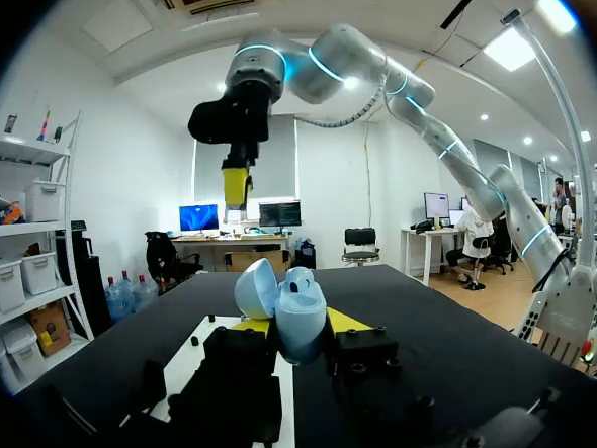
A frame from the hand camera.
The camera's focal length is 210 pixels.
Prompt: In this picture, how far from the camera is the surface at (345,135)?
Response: Estimated at 293.7 cm.

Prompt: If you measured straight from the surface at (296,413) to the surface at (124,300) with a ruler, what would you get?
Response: About 203.9 cm apart.

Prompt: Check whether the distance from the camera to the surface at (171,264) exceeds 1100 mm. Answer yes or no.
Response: yes

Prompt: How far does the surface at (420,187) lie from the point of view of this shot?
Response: It's roughly 263.3 cm from the lens.

